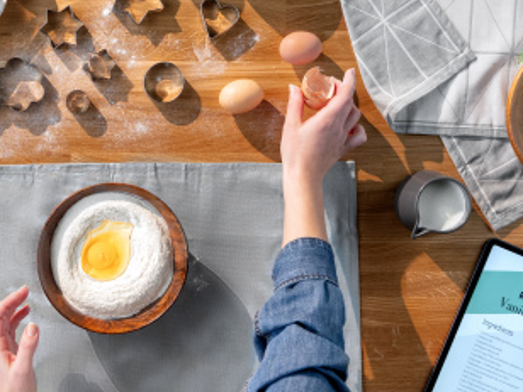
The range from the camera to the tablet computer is 996 mm.
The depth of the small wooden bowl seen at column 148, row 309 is 923 mm.
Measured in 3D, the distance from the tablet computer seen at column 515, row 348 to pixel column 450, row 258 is 144 mm.
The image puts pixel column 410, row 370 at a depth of 997 mm.
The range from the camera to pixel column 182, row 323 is 988 mm.
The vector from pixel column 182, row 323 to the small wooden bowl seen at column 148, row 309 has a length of 83 mm.
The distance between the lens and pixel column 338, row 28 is 1000 mm.
